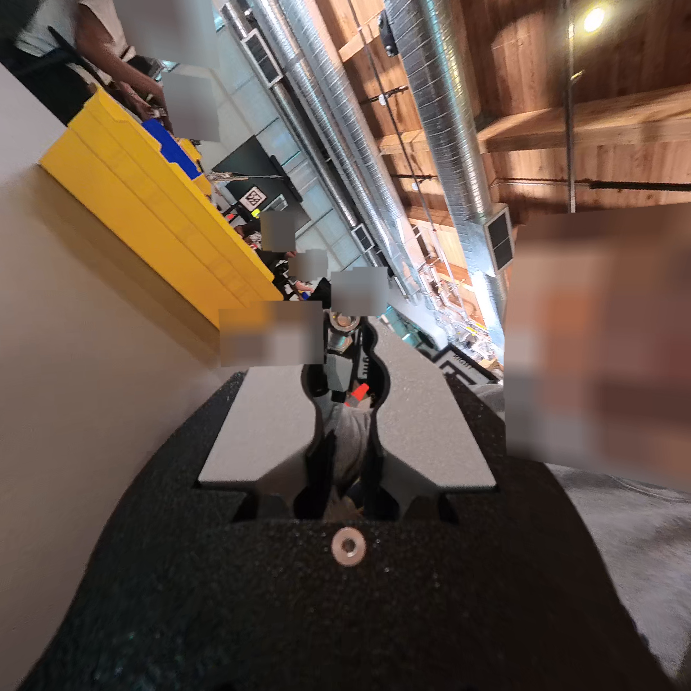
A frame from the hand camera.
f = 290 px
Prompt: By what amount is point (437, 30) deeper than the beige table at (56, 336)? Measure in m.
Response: 1.87 m

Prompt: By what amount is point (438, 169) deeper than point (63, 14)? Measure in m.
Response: 1.64 m

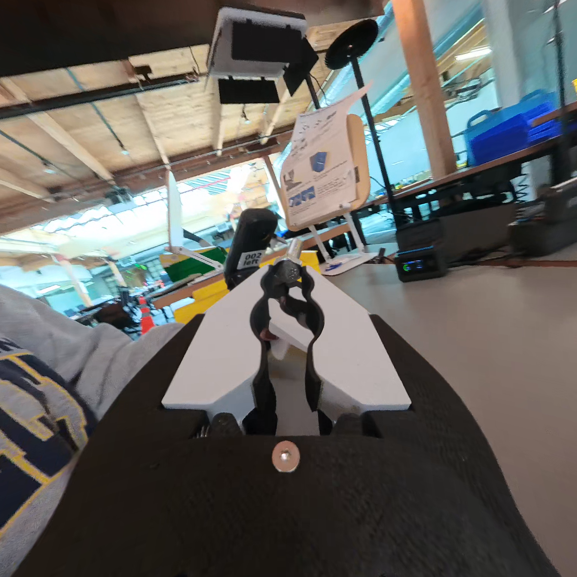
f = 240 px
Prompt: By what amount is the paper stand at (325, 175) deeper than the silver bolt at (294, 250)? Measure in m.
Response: 0.53 m

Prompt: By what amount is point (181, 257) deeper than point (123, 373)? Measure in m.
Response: 0.81 m

